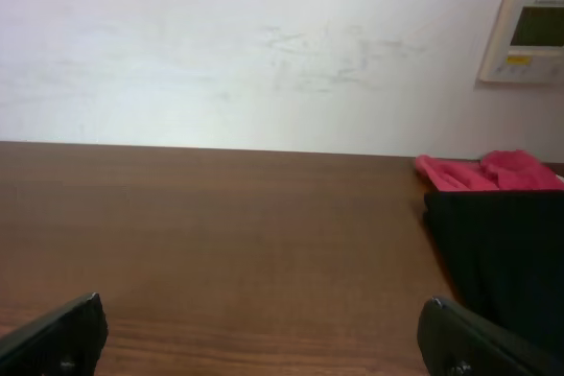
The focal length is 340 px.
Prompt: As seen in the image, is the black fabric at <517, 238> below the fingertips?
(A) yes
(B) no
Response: (B) no

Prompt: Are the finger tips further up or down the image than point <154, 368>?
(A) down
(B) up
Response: (B) up

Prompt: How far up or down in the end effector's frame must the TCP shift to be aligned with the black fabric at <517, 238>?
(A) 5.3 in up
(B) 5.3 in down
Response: (B) 5.3 in down

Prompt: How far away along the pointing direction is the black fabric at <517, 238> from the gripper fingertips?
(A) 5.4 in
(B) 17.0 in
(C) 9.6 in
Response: (C) 9.6 in

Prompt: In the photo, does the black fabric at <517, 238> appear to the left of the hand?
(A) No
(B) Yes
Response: (A) No

